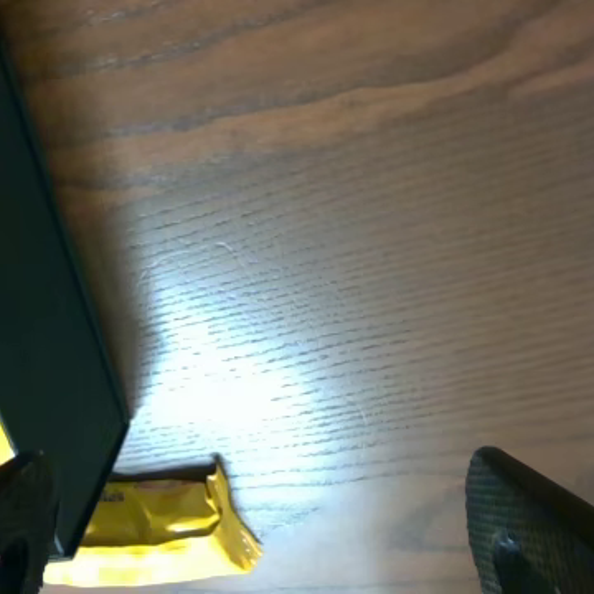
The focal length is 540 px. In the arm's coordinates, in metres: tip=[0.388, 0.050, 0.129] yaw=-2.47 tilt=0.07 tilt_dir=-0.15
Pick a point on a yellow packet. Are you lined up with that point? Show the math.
Yellow packet: at (167, 535)
Where the gripper would land: (270, 254)
Offset right in the picture ≈ -0.047 m
Offset up in the picture ≈ -0.135 m
Picture right, in the arm's axes = (cos(yaw), sin(yaw)) = (cos(-2.47), sin(-2.47)) = (-0.783, -0.622)
Picture up, in the arm's axes = (-sin(yaw), cos(yaw)) = (0.622, -0.783)
Move = offset right × picture right + offset up × picture up = -0.047 × (-0.783, -0.622) + (-0.135) × (0.622, -0.783) = (-0.047, 0.135) m
Target = tip + move = (0.388, 0.050) + (-0.047, 0.135) = (0.341, 0.185) m
Distance to move = √((-0.047)² + 0.135²) = 0.143 m
Lined up (within 0.02 m)? 0.143 ≥ 0.02, so no
